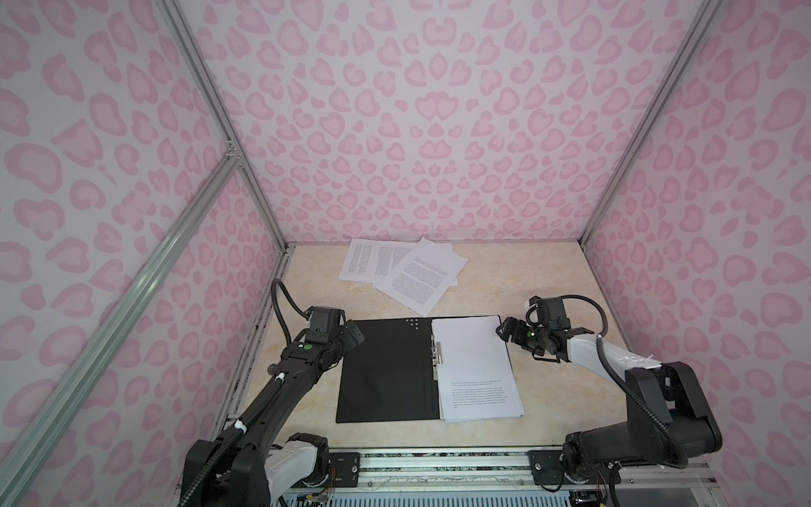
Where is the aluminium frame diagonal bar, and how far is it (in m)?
(230, 160), 0.906 m
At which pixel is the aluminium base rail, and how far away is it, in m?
(491, 469), 0.757 m
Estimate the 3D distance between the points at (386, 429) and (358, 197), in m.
0.741
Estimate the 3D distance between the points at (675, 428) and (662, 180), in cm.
72.1
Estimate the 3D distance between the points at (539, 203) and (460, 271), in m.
0.374
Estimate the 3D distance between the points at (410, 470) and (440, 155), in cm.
88.2
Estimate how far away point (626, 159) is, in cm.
97.9
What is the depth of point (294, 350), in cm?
60.3
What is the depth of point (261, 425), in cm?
45.1
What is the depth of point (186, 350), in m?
0.776
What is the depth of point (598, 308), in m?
0.766
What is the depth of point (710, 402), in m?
0.753
